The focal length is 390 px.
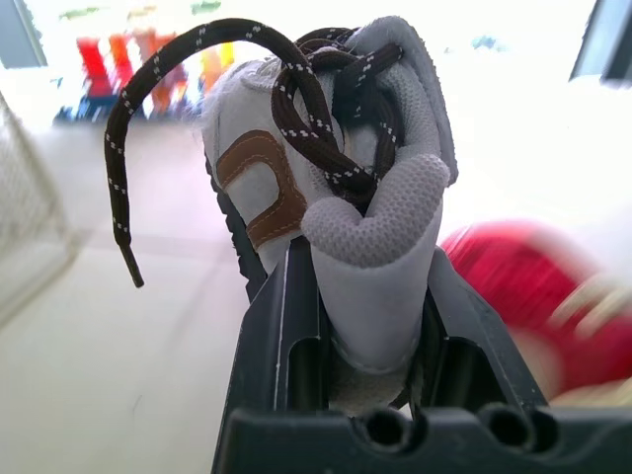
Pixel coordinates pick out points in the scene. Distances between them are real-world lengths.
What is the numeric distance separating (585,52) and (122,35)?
771 mm

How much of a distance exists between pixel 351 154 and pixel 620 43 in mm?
827

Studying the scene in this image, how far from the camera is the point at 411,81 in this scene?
0.07m

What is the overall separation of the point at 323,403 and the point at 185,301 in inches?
6.39

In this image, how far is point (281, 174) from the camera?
9.6cm

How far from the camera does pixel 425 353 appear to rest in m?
0.07

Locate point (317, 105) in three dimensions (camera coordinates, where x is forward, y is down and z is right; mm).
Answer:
(72, -24, 1)

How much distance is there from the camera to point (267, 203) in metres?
0.10

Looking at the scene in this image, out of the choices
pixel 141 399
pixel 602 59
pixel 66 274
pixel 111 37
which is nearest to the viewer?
pixel 141 399

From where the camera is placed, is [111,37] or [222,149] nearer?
[222,149]

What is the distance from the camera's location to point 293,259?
80mm

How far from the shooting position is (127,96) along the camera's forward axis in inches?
3.04

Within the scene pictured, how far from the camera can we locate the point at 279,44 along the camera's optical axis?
0.240 feet

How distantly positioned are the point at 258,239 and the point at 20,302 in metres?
0.19

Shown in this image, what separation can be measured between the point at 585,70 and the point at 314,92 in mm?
847

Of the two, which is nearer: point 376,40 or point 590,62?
point 376,40

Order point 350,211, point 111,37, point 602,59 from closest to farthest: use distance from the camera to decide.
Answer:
point 350,211
point 111,37
point 602,59

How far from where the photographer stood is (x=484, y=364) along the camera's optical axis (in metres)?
0.06

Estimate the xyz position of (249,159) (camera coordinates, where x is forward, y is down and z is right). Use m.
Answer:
(0.104, -0.020, -0.017)

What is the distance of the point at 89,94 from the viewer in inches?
17.24

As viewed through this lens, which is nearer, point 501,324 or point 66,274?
point 501,324

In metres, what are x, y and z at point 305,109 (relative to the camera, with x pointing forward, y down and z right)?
(0.075, -0.024, -0.002)

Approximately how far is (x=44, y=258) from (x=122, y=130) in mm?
208
